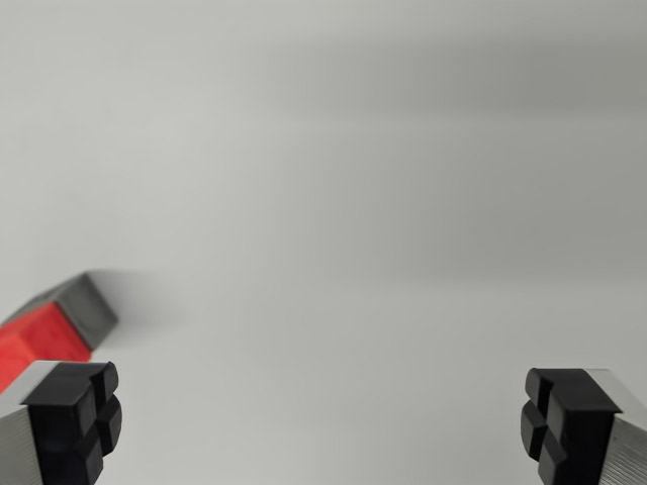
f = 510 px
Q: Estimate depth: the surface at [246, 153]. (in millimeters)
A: Approx. 415 millimeters
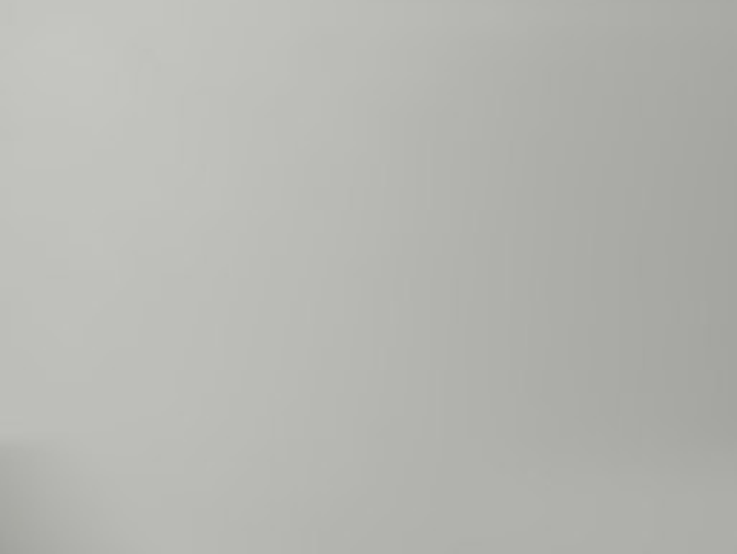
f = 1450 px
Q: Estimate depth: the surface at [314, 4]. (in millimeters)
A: Approx. 427 millimeters
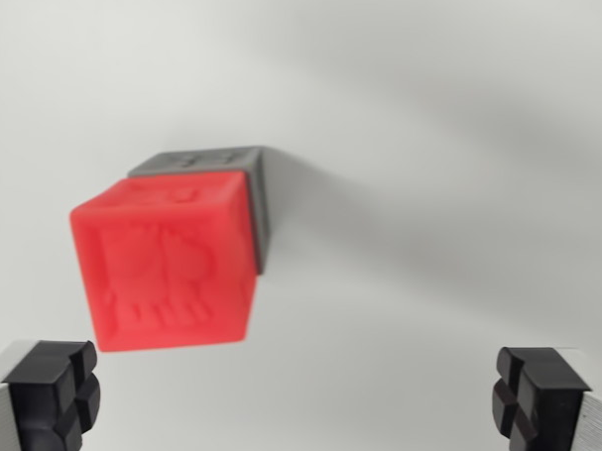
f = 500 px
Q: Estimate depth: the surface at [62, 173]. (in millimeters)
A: Approx. 271 millimeters
